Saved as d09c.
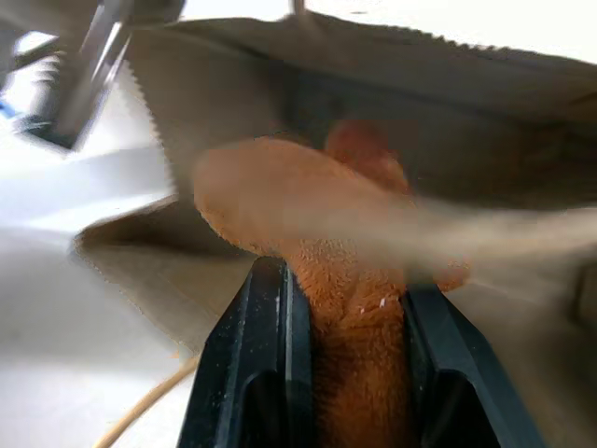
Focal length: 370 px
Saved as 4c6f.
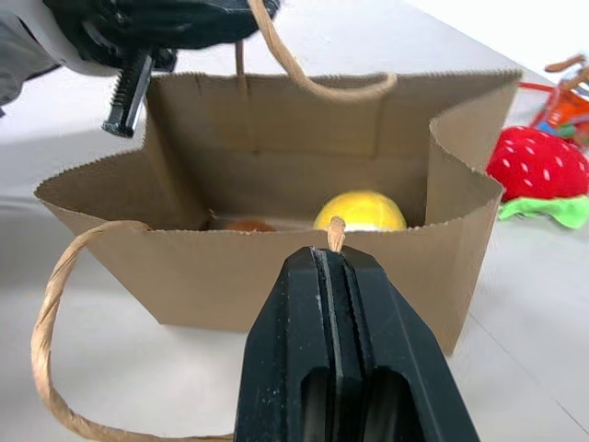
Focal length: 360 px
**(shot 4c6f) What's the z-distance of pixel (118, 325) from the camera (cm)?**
24.3 cm

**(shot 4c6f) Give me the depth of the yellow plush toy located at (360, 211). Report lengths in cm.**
22.8 cm

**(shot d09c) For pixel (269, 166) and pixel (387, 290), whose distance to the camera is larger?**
Pixel (269, 166)

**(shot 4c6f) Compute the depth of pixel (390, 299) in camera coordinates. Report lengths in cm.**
6.7 cm

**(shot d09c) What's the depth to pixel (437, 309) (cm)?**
6.6 cm

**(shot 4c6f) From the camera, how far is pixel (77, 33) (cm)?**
15.7 cm

